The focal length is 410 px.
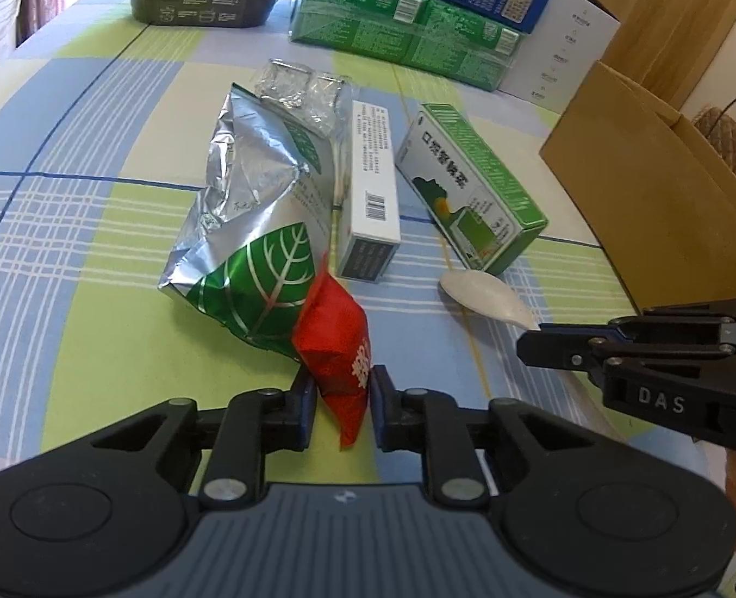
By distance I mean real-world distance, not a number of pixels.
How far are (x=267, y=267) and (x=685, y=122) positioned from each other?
1.802ft

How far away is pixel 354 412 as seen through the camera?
0.485 ft

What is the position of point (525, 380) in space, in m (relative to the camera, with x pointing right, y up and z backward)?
(0.089, -0.046, -0.219)

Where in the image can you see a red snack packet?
(336, 343)

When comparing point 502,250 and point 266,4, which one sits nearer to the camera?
point 502,250

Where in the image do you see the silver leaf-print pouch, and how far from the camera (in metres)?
(260, 225), 0.166 metres

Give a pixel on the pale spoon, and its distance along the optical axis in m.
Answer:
[482,296], 0.218 m

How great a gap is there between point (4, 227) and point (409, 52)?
0.417m

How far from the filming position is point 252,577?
0.147 ft

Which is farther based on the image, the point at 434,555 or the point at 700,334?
the point at 700,334

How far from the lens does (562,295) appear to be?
0.912ft

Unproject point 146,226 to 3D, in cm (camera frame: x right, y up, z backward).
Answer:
(-11.6, 3.8, -19.3)

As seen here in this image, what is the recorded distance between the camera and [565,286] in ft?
0.935

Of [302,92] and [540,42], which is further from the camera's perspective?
[540,42]

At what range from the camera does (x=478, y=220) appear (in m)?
0.240

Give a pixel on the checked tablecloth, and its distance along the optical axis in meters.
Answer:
[54, 232], 0.168 meters

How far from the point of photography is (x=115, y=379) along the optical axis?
147 millimetres

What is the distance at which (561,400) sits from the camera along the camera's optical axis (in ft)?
0.723

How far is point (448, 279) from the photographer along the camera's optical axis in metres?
0.231

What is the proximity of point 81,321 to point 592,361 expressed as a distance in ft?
0.782

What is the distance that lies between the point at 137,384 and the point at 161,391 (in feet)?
0.036
